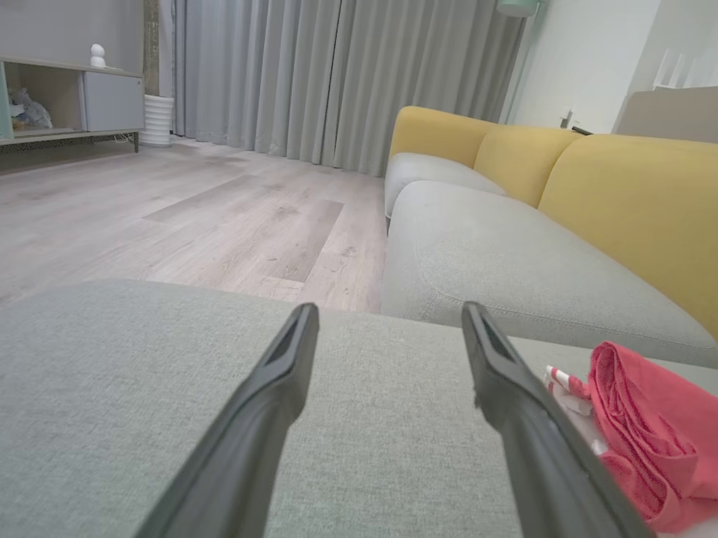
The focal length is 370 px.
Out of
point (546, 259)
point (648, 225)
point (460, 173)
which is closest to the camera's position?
point (546, 259)

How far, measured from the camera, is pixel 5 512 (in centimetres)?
15.5

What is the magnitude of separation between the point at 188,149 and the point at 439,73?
7.201 ft

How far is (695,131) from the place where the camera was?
1124 mm

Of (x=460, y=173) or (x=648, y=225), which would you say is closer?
(x=648, y=225)

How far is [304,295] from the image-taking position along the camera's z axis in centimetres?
114.5

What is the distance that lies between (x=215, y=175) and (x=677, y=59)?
243.6cm

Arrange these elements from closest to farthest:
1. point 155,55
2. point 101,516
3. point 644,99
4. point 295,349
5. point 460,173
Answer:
point 295,349 < point 101,516 < point 644,99 < point 460,173 < point 155,55

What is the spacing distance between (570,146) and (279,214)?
4.363 ft

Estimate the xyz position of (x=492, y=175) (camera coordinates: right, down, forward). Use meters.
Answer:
(0.783, -0.548, 2.115)

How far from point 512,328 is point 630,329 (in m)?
0.20

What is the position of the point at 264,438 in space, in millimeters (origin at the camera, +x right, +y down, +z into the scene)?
(-17, 31, 66)

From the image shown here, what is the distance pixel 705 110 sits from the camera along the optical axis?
1096 millimetres

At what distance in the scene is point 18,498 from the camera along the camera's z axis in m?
0.16

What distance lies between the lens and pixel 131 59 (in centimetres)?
279.7

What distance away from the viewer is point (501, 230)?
841 millimetres

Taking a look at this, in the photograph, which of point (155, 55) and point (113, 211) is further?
point (155, 55)

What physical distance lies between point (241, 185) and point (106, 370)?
84.45 inches

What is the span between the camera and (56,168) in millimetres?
1930

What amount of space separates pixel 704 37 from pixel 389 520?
2173 millimetres

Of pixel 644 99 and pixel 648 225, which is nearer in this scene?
pixel 648 225

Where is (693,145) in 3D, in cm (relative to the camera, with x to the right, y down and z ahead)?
(84.7, -31.7, 85.1)

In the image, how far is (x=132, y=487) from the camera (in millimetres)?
174
